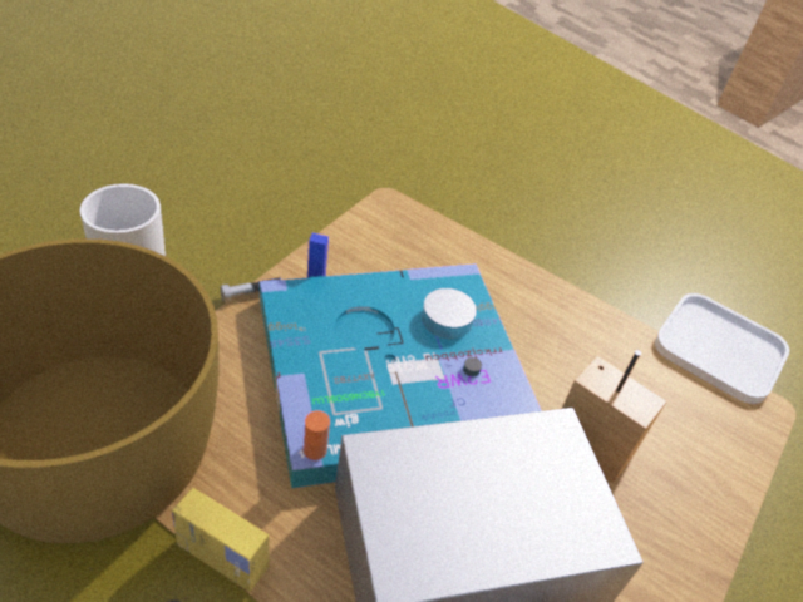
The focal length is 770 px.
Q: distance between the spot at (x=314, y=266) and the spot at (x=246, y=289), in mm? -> 63
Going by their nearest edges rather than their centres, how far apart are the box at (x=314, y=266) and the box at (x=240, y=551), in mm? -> 248
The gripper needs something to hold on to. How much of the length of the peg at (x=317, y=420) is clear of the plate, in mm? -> 36
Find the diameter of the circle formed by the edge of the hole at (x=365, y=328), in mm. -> 51
